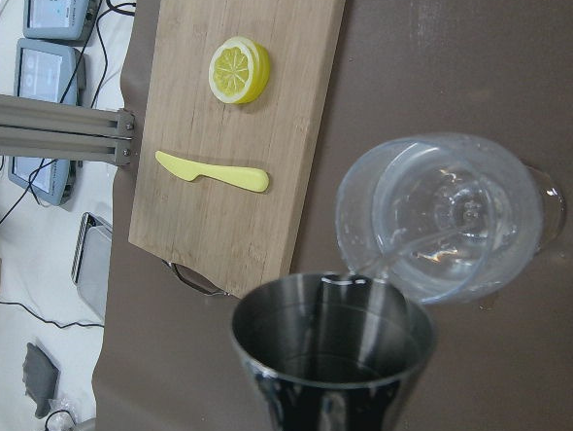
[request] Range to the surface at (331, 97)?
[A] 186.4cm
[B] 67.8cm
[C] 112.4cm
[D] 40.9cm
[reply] D
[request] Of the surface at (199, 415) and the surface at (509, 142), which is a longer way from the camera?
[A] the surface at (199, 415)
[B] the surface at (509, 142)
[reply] A
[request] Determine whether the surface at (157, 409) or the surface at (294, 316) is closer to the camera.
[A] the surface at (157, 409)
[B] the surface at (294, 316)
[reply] B
